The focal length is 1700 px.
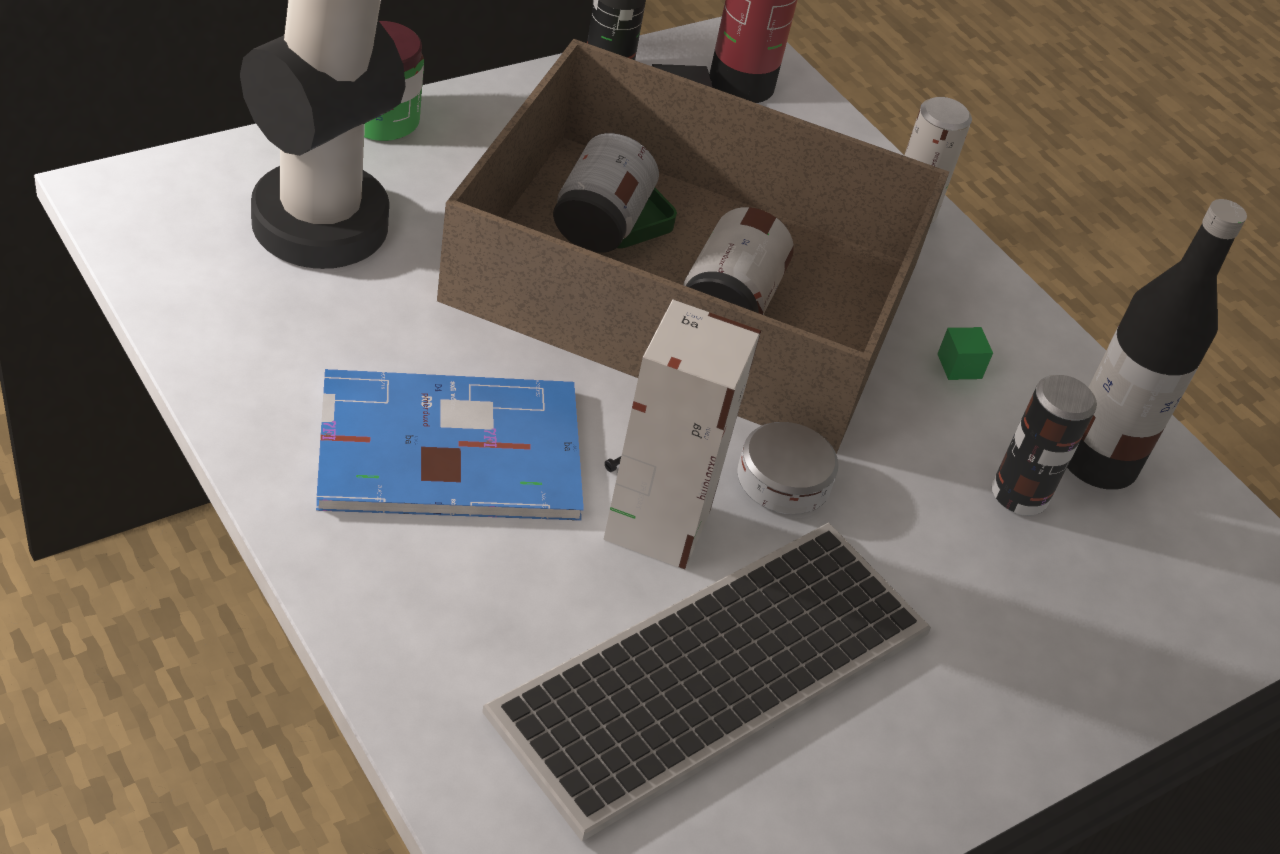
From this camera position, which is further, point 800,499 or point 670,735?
point 800,499

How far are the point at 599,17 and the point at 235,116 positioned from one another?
1.624 feet

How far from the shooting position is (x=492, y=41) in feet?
7.106

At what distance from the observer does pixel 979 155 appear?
133.39 inches

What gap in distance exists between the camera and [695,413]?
1.294 m

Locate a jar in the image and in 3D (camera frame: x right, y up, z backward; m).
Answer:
[743,259], at (0.096, 0.156, -1.577)

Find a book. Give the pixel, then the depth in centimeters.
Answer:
(449,446), 145.5 centimeters

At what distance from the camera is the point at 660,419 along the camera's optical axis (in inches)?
51.58

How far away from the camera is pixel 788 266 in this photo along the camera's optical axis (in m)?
1.705

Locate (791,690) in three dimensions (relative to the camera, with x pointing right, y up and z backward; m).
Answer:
(0.119, -0.207, -1.331)

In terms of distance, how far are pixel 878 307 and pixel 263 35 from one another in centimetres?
80.3

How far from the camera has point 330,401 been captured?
1.469 meters

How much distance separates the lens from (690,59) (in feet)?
6.341

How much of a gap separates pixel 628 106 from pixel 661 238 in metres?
0.146

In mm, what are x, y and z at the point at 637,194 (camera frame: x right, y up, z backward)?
(-2, 223, -1625)

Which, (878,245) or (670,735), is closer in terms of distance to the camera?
(670,735)

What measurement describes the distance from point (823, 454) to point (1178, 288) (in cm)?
32.8

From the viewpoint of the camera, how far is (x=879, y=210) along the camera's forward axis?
170.8 cm

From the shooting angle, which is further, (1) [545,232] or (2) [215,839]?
(2) [215,839]
